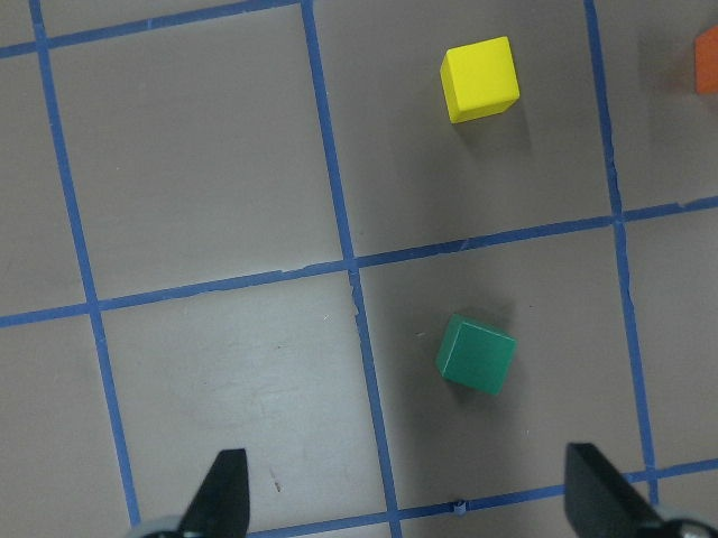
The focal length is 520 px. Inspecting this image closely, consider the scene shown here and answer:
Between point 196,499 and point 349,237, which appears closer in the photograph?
point 196,499

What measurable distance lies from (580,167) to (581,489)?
0.387 meters

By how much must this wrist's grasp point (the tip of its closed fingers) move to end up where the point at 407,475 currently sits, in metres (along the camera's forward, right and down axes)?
(0.325, 0.030, 0.134)

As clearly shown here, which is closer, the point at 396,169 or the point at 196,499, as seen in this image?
the point at 196,499

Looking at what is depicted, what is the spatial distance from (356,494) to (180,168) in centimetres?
34.2

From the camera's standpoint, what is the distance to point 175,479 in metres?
0.489

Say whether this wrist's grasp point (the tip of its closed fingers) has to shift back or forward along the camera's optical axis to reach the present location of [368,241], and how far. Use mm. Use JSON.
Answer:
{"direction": "forward", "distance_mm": 311}

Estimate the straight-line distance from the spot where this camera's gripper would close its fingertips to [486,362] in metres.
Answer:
0.279

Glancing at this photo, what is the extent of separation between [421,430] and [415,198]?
0.702 ft

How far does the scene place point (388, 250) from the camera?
472mm

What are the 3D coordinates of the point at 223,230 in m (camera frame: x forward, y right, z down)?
(0.473, -0.126, -0.037)

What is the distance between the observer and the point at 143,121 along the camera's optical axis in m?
0.468

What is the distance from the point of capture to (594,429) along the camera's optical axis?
0.479 metres

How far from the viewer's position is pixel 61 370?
0.484 metres

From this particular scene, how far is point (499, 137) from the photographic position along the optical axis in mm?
463

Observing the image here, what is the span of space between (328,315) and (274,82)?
0.215m

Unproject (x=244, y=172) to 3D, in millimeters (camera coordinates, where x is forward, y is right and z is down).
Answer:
(469, -106, -89)

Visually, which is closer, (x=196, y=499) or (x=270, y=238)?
(x=196, y=499)

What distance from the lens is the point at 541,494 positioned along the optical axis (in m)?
0.484

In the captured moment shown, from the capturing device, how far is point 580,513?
135mm

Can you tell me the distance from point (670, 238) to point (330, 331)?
0.317 metres

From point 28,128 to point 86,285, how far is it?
0.151 m

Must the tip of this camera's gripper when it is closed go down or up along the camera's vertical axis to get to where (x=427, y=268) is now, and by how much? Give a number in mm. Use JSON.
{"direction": "up", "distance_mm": 60}

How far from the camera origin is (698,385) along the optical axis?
47.4 cm

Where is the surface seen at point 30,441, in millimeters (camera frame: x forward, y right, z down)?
(489, -312, 161)
